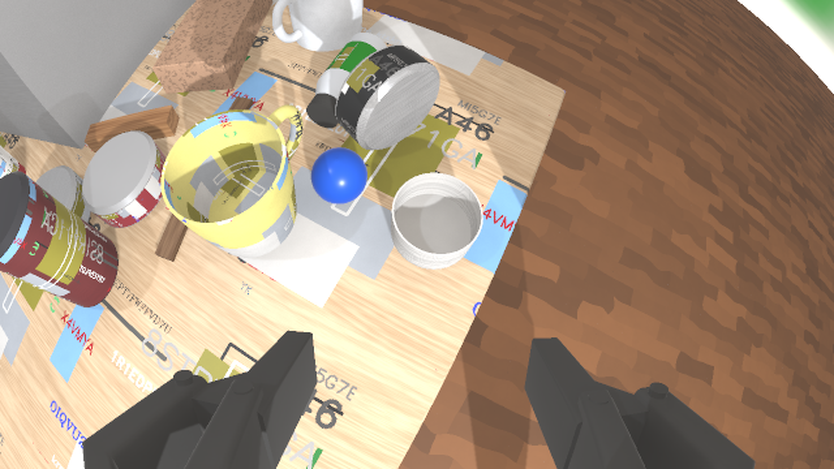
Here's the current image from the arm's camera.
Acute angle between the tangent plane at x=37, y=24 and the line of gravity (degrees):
0
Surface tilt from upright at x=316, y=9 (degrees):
1
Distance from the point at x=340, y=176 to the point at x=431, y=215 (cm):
7.9
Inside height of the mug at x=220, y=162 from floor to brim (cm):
6.7
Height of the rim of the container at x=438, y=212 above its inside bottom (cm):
2.9
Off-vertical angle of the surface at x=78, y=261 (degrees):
0
